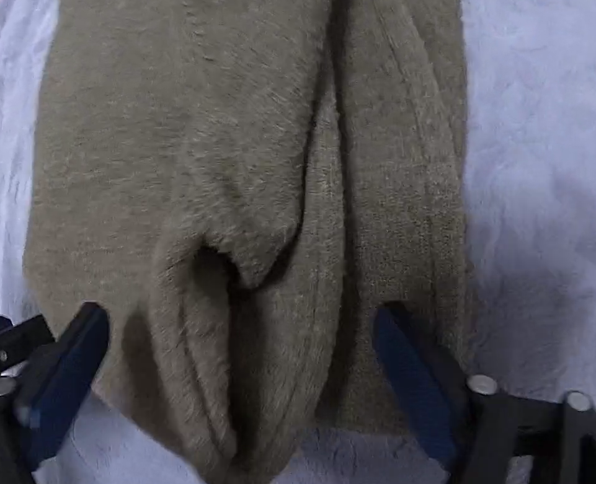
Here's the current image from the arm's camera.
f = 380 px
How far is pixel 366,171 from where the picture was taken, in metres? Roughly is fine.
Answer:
About 0.12 metres from the camera.
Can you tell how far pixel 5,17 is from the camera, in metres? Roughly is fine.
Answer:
It's about 0.30 metres away.
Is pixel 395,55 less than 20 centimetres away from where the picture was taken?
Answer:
yes
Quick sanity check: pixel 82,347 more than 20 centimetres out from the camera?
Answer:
no
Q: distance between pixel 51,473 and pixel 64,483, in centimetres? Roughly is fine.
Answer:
It comes to 2 centimetres.
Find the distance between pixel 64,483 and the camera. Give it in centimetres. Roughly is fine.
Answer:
19 centimetres, roughly.
